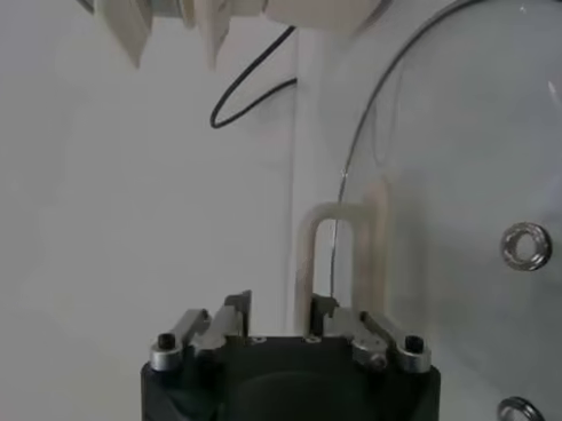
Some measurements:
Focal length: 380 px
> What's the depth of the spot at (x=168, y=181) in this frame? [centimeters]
The camera is 59.0 centimeters from the spot at (x=168, y=181).
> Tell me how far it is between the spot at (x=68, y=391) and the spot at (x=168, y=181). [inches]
It's about 14.4 inches.
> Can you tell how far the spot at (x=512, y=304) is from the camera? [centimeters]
Somewhere near 16.5 centimeters.
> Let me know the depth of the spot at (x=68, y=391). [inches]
It's about 22.2 inches away.
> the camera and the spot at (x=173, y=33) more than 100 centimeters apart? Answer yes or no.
no
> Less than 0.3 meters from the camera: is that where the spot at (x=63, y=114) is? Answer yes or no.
no
